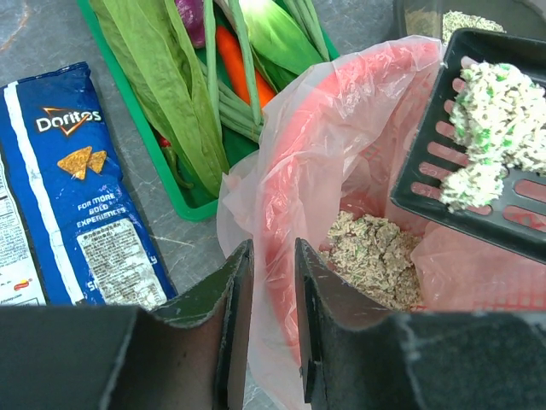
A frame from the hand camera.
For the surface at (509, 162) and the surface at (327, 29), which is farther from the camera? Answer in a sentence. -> The surface at (327, 29) is further.
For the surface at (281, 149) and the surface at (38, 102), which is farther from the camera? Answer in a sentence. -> The surface at (38, 102) is further.
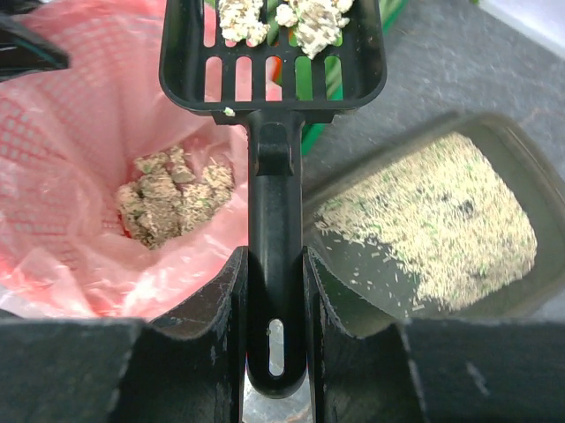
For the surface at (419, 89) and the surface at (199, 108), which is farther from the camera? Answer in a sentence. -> The surface at (419, 89) is further.
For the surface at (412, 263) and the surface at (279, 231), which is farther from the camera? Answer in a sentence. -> The surface at (412, 263) is further.
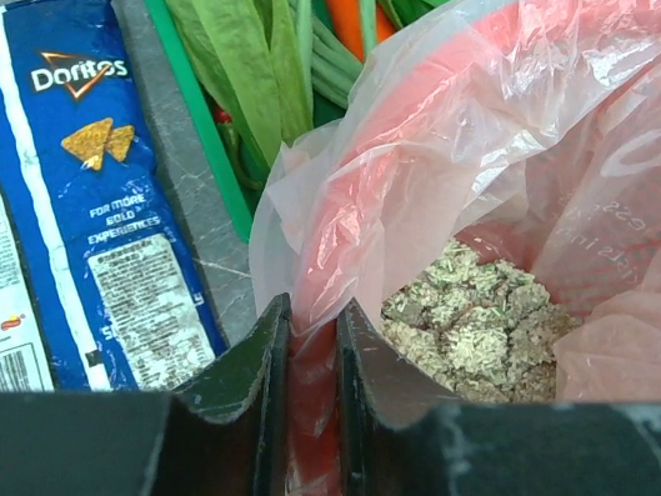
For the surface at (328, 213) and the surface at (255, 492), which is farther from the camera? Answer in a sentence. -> The surface at (328, 213) is further.
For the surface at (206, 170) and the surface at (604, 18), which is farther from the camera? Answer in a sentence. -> The surface at (206, 170) is further.
